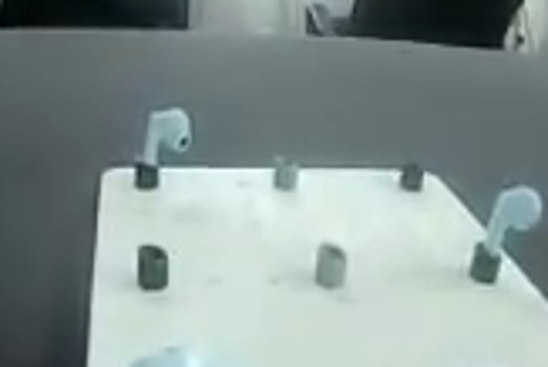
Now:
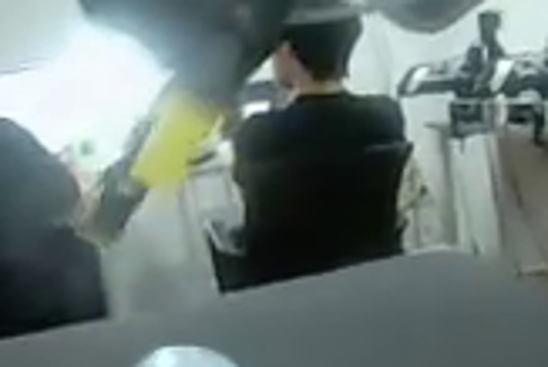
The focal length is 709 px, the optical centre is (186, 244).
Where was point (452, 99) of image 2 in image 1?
out of view
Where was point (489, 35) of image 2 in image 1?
out of view
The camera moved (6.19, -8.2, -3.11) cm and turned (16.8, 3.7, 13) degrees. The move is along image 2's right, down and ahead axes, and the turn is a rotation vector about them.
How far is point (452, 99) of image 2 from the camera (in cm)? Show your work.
In image 1: out of view, so can't triangulate
Estimated depth ≈ 235.4 cm
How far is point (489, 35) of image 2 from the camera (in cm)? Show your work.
In image 1: out of view, so can't triangulate
Estimated depth ≈ 203.3 cm
